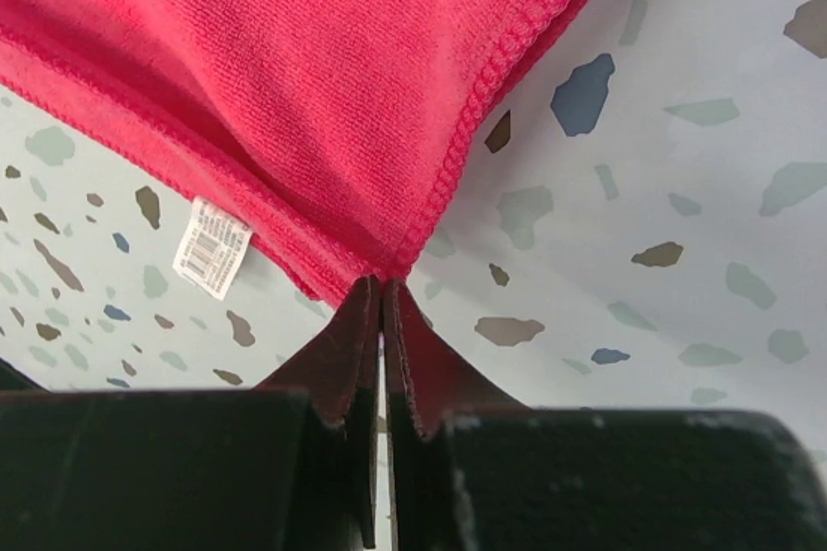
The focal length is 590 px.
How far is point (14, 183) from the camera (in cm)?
25.1
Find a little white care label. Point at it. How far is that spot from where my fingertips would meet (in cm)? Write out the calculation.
Where the fingertips would meet: pixel (381, 293), depth ~ 14.9 cm
Little white care label: pixel (213, 248), depth ~ 21.2 cm
Forward = object depth - fingertip depth = 21.2 - 14.9 = 6.3 cm
Right of the fingertips ~ -6.1 cm
Down from the fingertips ~ -0.9 cm
Total distance = sqrt(forward**2 + right**2 + down**2) = sqrt(6.3**2 + (-6.1)**2 + (-0.9)**2) = 8.8 cm
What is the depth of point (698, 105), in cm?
13.5
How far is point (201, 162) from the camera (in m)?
0.182
